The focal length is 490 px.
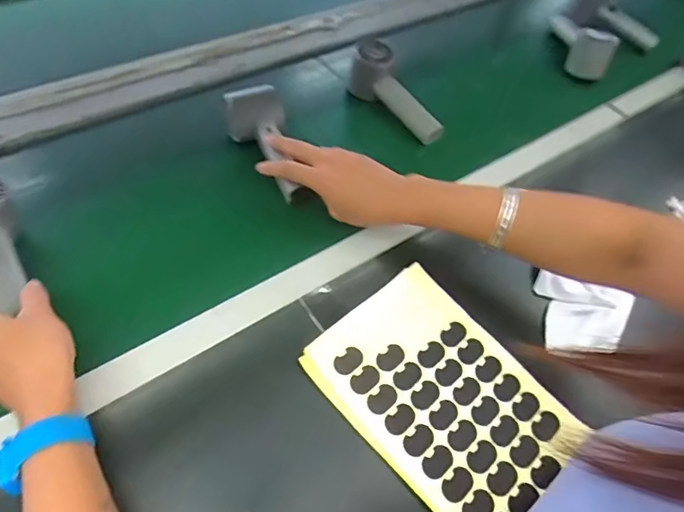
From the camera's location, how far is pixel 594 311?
50.9 centimetres

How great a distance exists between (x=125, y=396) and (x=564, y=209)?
39.4 cm

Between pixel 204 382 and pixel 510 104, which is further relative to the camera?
pixel 510 104

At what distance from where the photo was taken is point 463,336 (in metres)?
0.47

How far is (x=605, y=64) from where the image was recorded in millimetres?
789

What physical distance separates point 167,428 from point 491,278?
0.34m

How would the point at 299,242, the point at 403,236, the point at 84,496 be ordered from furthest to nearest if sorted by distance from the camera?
the point at 299,242 > the point at 403,236 > the point at 84,496

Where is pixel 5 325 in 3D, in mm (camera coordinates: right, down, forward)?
(-238, 49, 350)

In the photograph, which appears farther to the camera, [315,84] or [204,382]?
[315,84]

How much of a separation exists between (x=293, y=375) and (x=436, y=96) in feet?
2.49

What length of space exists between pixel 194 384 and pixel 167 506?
9.4 cm

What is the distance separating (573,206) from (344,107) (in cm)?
35.1

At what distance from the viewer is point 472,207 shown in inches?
18.78

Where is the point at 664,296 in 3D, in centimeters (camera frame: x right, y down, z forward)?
(26.2, 3.3, 40.0)

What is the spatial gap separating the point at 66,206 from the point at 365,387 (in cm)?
48.2

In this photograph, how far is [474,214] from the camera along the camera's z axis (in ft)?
1.58

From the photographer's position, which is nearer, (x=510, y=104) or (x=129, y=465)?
(x=129, y=465)

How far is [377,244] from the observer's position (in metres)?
0.51

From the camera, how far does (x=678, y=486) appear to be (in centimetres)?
23.3

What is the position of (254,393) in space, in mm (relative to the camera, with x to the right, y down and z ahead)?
(-73, 115, 410)

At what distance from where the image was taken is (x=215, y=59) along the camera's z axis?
28.04 inches

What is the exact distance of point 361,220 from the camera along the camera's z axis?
0.49m

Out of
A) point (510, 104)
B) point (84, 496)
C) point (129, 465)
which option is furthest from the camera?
point (510, 104)
